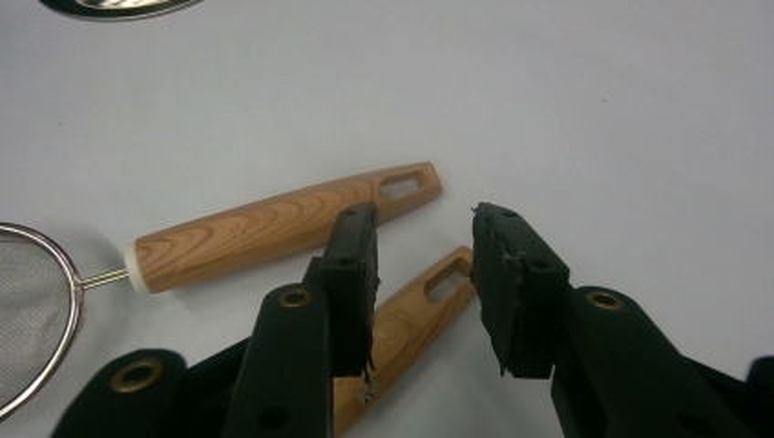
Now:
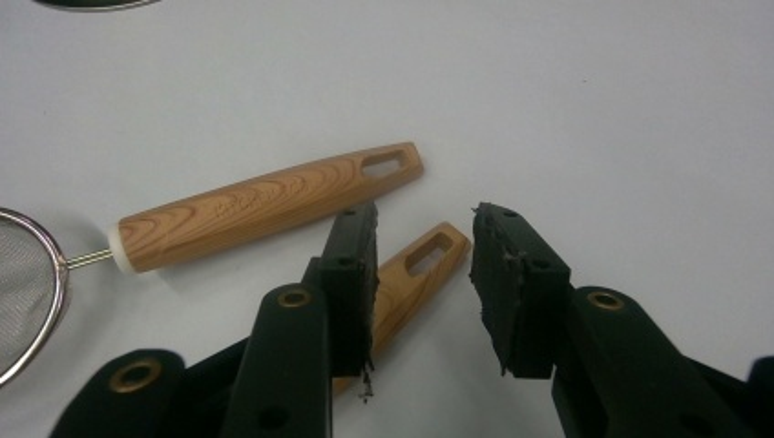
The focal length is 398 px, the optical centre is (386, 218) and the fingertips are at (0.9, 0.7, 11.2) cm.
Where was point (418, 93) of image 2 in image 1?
[436, 111]
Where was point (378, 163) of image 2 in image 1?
[395, 183]
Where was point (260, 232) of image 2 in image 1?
[276, 253]
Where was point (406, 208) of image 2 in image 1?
[424, 231]
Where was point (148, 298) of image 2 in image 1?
[163, 318]
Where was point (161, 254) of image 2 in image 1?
[178, 275]
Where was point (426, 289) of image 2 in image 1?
[445, 316]
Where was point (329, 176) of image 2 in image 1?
[347, 196]
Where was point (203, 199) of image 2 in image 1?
[220, 220]
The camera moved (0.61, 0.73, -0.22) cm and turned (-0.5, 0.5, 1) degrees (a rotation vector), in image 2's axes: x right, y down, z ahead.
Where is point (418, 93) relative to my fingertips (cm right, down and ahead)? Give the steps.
Same point in image 1: (436, 111)
Lens distortion: small, but the parallax is too slight for a reliable depth
Depth ≈ 20.8 cm
Right of the camera = (x - centre x) * depth / focal length = (418 - 386) * 20.8 / 398 = 1.7 cm
Down from the camera = (y - centre y) * depth / focal length = (93 - 218) * 20.8 / 398 = -6.5 cm
From the fingertips = (right, down, depth) - fingertips = (1.7, -6.5, 20.8) - (0.9, 0.7, 11.2) = (0.8, -7.2, 9.6) cm
Would closing now pinch that exact spot? no
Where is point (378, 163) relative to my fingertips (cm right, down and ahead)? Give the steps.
Same point in image 1: (395, 183)
Lens distortion: small
Without the rotation = (395, 183) rotated by (0.5, -0.5, -1) degrees = (391, 179)
Disparity in y = 179 - 163 = 16 px
Pixels from centre = 179 - 218 = -39 px
Depth = (focal length * move down - pixels from centre * move ahead) / disparity = (398 * 0.73 - (-39) * (-0.22)) / 16 = (290.54 - 8.58) / 16 = 281.96 / 16 = 17.6 cm
Right of the camera = (x - centre x) * depth / focal length = (378 - 386) * 17.6 / 398 = -0.4 cm
Down from the camera = (y - centre y) * depth / focal length = (163 - 218) * 17.6 / 398 = -2.4 cm
From the fingertips = (right, down, depth) - fingertips = (-0.4, -2.4, 17.6) - (0.9, 0.7, 11.2) = (-1.3, -3.1, 6.4) cm
Would closing now pinch that exact spot? no
